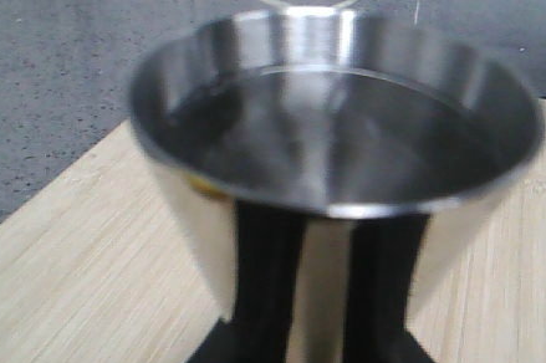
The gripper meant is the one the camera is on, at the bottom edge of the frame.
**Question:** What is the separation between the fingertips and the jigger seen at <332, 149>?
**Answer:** 1.7 in from the fingertips.

